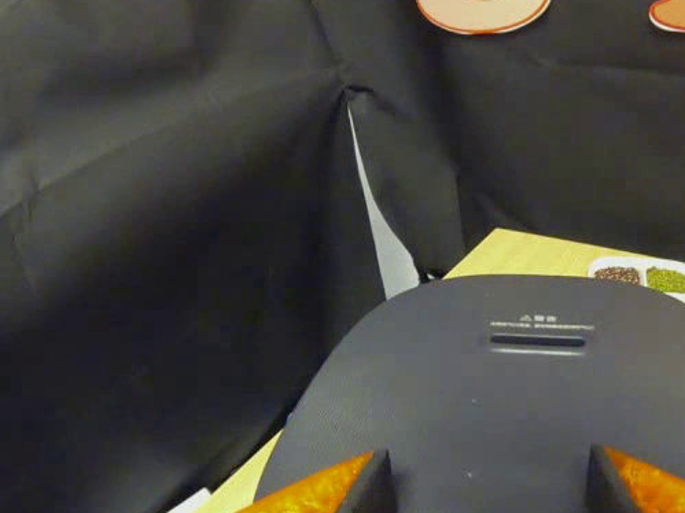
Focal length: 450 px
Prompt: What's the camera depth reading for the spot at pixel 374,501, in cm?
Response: 12.0

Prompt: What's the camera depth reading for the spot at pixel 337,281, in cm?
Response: 104.7

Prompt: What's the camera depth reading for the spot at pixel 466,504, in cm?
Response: 13.0

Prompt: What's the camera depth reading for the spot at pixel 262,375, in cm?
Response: 92.7

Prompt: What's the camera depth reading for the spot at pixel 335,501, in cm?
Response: 11.4

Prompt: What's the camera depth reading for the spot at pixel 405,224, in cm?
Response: 105.5

